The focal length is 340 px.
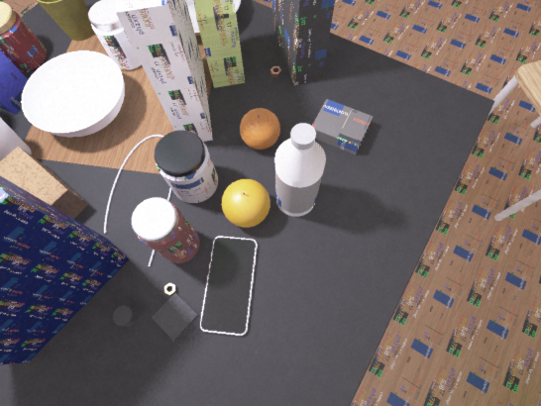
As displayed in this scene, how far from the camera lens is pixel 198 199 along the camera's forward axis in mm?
578

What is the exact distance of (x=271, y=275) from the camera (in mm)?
545

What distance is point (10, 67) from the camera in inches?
24.89

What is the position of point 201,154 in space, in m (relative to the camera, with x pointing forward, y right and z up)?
(0.501, -0.102, 0.071)

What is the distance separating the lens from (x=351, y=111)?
2.052 ft

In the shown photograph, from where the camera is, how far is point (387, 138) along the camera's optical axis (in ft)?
2.086

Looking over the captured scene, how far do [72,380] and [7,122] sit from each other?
1.652 ft

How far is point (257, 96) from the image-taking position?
679mm

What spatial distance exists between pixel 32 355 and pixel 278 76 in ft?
2.115

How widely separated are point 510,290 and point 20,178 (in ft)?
5.306

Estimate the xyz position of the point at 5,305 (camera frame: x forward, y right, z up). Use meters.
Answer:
(0.391, -0.310, -0.120)

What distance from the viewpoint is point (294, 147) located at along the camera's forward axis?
418mm

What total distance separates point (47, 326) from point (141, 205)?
23.6 centimetres

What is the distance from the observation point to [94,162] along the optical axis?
0.631 meters

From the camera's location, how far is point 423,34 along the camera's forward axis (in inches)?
73.06

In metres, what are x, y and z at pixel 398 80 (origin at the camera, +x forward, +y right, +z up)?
(0.685, 0.256, 0.244)
